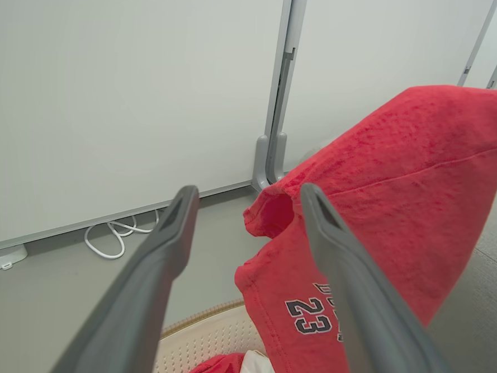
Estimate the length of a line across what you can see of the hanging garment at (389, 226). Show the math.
Real size ≈ 13.5 cm
Endpoints: (330, 143), (443, 302)
Size in pixels = sqrt((443 - 330)^2 + (302 - 143)^2) = 195 px
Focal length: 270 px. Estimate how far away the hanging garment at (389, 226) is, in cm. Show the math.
Depth = focal length * real size / size in pixels = 270 * 13.5 / 195 = 18.7 cm
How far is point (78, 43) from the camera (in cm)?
50.9
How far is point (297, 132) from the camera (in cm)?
94.8
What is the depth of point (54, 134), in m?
0.557
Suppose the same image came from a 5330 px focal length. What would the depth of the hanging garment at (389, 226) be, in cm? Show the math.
Depth = focal length * real size / size in pixels = 5330 * 13.5 / 195 = 369.0 cm
